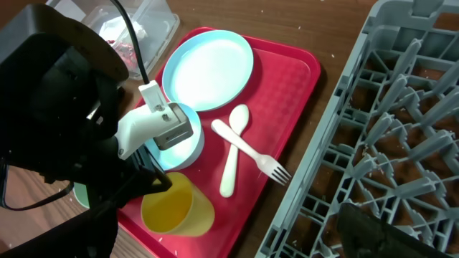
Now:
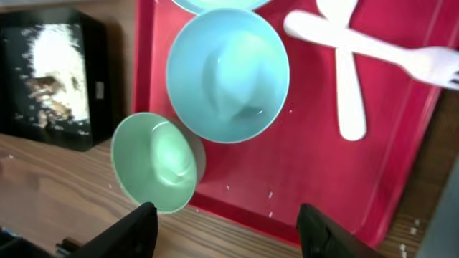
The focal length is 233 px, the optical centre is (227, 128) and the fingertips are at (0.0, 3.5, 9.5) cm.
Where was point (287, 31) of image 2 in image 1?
[212, 128]
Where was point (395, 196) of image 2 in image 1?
[232, 241]
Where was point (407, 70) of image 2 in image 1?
[256, 163]
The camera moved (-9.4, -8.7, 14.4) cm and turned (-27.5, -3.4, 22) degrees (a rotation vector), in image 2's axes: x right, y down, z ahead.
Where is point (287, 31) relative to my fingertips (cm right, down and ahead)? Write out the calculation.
Match in image 1: (212, 128)
Lens distortion: small
With the camera's turn undone = (212, 128) rotated by (27.5, 3.4, -22) degrees = (203, 14)
Disparity in x = 203 - 287 = -84 px
Pixels from centre = 203 - 227 = -24 px
Depth = (focal length * move right - pixels from centre * move ahead) / disparity = (233 * (-9.4) - (-24) * 14.4) / (-84) = (-2190.2 - (-345.6)) / (-84) = -1844.6 / (-84) = 22.0 cm
Right of the camera = (x - centre x) * depth / focal length = (287 - 227) * 22.0 / 233 = 5.7 cm
Down from the camera = (y - centre y) * depth / focal length = (31 - 128) * 22.0 / 233 = -9.2 cm
Offset = (right, down, depth) - fingertips = (5.7, -9.2, 22.0) - (0.0, 3.5, 9.5) = (5.7, -12.7, 12.5) cm
Between the fingers? no
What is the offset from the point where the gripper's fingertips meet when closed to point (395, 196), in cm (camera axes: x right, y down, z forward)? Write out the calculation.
Match in image 1: (232, 241)
Lens distortion: small
With the camera's turn undone = (232, 241) rotated by (27.5, 3.4, -22) degrees = (263, 113)
Disparity in x = 263 - 395 = -132 px
Pixels from centre = 263 - 227 = 36 px
Depth = (focal length * move right - pixels from centre * move ahead) / disparity = (233 * (-9.4) - 36 * 14.4) / (-132) = (-2190.2 - 518.4) / (-132) = -2708.6 / (-132) = 20.5 cm
Right of the camera: about 15.0 cm
Down from the camera: about 6.0 cm
Offset = (right, down, depth) - fingertips = (15.0, 6.0, 20.5) - (0.0, 3.5, 9.5) = (15.0, 2.5, 11.0) cm
Between the fingers? no
